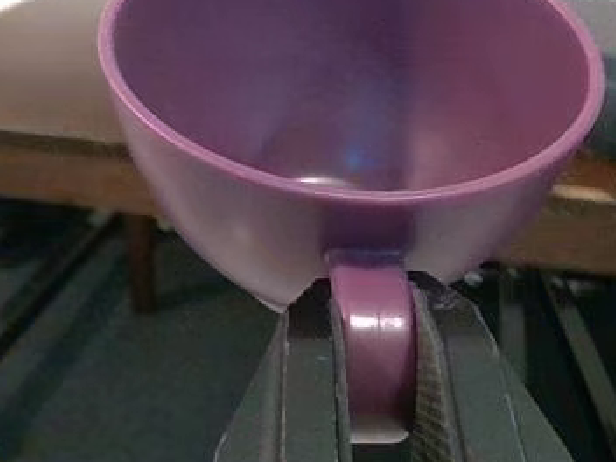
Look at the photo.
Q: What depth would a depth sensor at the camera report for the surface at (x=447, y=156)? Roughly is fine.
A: 0.17 meters, roughly.
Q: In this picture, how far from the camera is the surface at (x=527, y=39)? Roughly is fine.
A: It's roughly 0.14 meters from the lens.
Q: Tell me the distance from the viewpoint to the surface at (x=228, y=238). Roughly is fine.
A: It's roughly 0.12 meters from the lens.
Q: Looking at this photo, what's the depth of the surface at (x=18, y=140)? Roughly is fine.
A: Looks like 0.52 meters.
